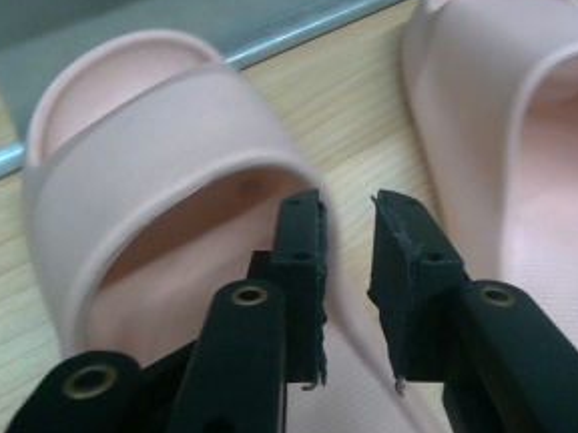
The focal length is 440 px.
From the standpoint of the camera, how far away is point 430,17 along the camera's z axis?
215 millimetres

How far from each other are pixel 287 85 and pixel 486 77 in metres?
0.103

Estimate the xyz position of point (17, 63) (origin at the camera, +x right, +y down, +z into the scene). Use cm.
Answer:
(-14.6, -8.3, 23.9)

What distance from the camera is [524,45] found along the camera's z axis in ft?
0.528

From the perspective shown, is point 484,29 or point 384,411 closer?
point 384,411

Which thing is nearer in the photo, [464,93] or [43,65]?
[464,93]

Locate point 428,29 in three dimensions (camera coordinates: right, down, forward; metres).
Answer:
(0.070, -0.094, 0.214)

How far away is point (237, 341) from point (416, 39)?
0.209 meters

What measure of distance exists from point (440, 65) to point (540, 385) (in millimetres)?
176

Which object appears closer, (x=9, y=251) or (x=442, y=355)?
(x=442, y=355)

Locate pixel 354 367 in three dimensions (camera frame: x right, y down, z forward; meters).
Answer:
(0.024, 0.056, 0.160)

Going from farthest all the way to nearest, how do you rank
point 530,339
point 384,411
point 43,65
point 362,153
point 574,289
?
point 43,65
point 362,153
point 574,289
point 384,411
point 530,339

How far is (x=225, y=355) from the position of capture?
0.060m

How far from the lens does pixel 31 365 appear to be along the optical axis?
0.166 m

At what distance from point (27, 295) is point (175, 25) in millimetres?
165

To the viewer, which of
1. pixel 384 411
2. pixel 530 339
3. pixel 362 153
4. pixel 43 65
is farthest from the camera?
pixel 43 65

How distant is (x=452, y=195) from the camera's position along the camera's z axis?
7.38 inches

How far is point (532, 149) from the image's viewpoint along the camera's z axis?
201 mm

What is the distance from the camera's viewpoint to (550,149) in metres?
0.201

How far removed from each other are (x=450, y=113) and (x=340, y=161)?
0.054 meters

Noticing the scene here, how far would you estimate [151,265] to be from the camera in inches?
6.84

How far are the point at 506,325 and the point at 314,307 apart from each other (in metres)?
0.032

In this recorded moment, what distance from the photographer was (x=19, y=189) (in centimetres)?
20.2
